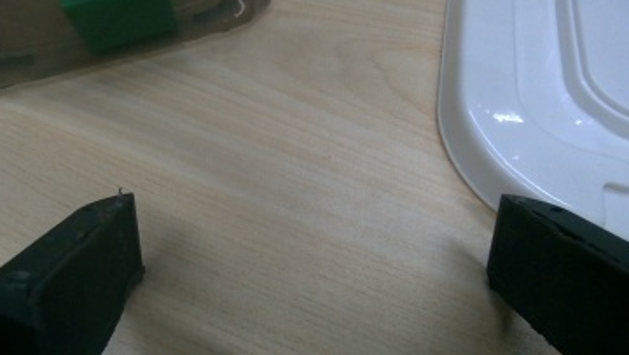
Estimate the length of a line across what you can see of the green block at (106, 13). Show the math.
Actual size ≈ 3.0 cm
Edges: (67, 13), (172, 13)
Size in pixels = 172 - 67 = 105 px
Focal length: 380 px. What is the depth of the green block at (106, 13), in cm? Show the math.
Distance from the camera = focal length · actual size / size in pixels = 380 · 3.0 / 105 = 10.9 cm
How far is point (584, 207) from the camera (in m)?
0.092
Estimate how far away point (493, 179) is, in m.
0.101
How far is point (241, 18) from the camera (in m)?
0.140
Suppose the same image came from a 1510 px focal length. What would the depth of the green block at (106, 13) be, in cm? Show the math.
Distance from the camera = focal length · actual size / size in pixels = 1510 · 3.0 / 105 = 43.1 cm
